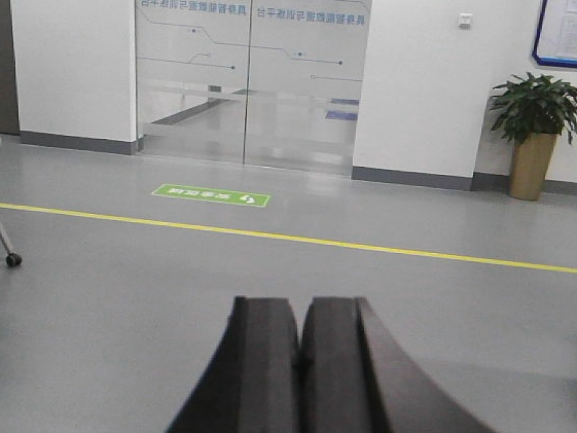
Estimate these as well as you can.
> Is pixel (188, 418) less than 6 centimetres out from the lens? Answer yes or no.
no
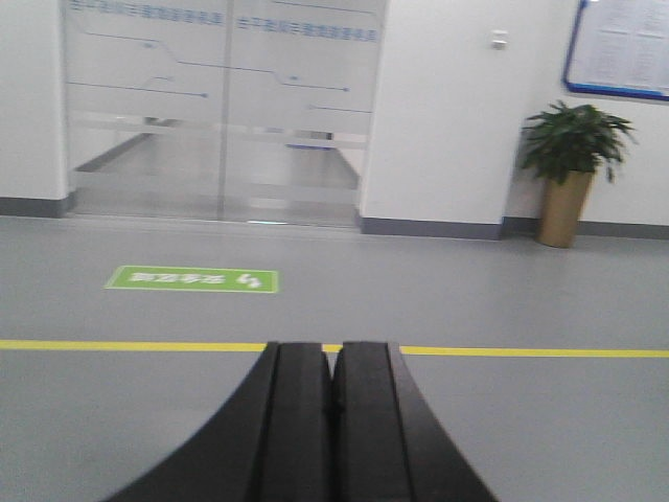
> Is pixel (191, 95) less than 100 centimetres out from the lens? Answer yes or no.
no
